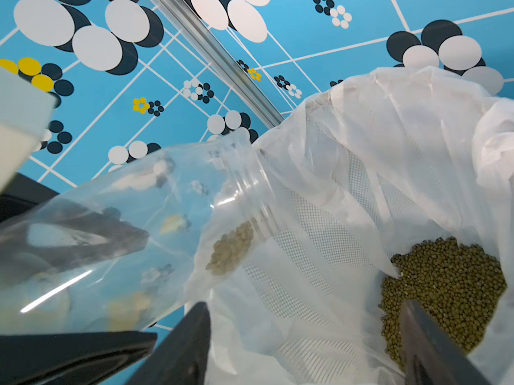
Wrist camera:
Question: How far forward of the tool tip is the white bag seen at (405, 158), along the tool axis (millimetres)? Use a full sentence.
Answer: The gripper's remaining advance to be level with the white bag seen at (405, 158) is 174 millimetres.

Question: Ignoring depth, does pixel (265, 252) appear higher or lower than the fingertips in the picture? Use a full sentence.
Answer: Pixel (265, 252) is higher in the picture.

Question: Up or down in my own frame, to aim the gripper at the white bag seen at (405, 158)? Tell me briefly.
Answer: Move the gripper down.

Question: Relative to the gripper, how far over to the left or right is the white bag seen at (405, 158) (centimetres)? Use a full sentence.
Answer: Measured sideways from the fingers, the position of the white bag seen at (405, 158) is 9.7 centimetres to the right.

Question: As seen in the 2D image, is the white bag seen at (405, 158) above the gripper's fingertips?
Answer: Yes.

